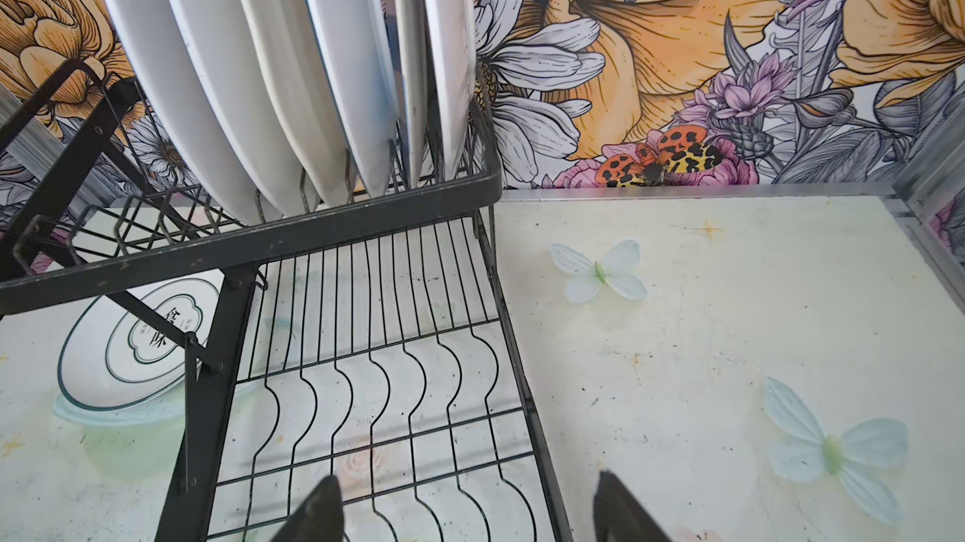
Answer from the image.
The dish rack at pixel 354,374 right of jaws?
Nope.

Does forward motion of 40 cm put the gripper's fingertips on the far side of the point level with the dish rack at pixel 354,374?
Yep.

